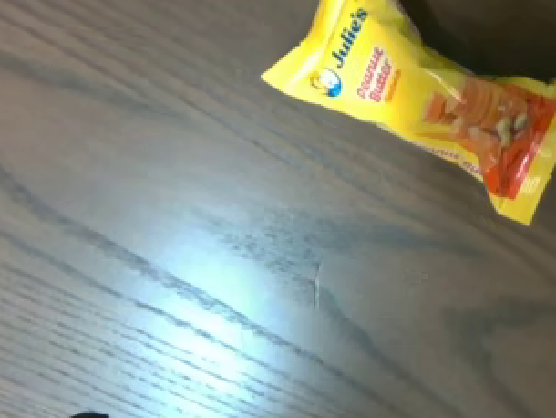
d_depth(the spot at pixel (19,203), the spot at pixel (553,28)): 47 mm
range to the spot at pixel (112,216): 279 mm
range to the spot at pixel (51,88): 276 mm
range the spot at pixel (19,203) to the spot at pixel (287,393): 147 mm
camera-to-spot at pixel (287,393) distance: 278 mm
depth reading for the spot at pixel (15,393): 298 mm
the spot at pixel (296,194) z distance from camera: 265 mm
